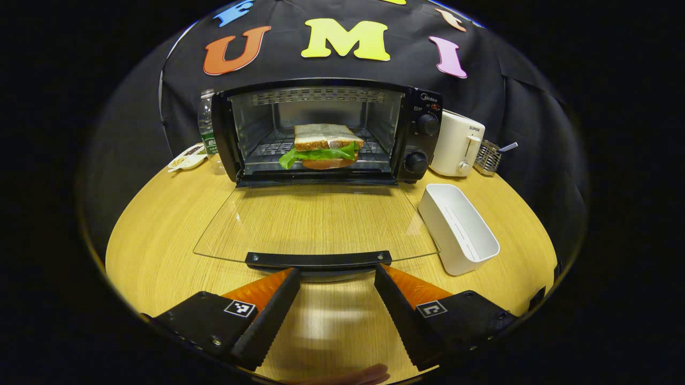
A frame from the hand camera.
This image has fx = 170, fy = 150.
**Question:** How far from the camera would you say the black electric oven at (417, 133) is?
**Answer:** Estimated at 21.5 cm.

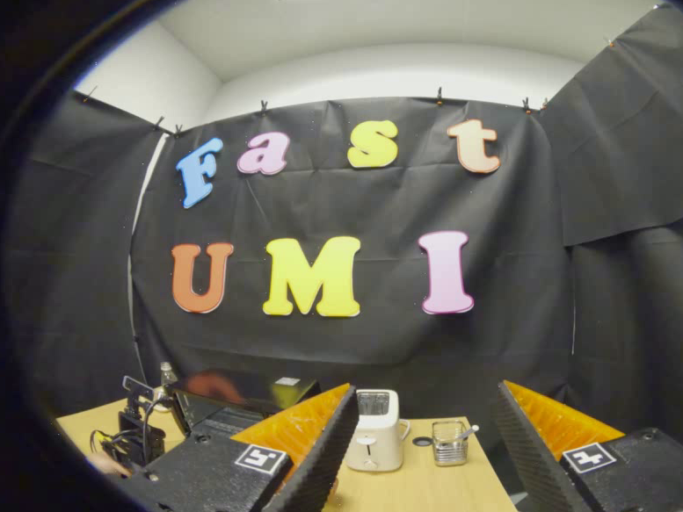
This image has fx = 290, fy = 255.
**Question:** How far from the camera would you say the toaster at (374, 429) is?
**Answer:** Estimated at 46.7 cm.

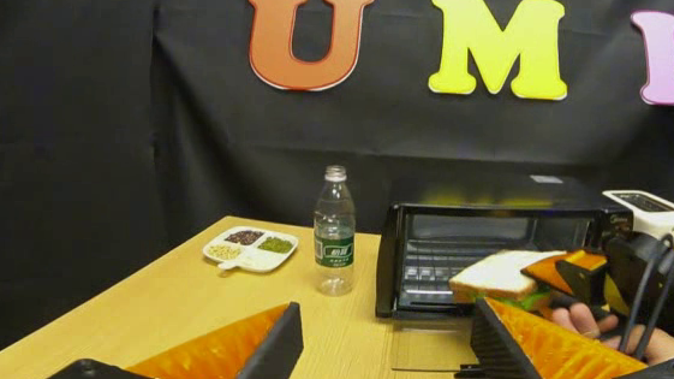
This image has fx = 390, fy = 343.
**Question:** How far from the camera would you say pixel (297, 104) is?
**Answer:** Estimated at 88.0 cm.

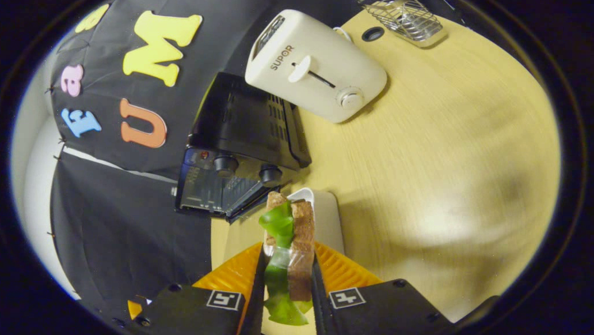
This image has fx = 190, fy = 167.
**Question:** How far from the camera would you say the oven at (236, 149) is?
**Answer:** Estimated at 20.7 cm.

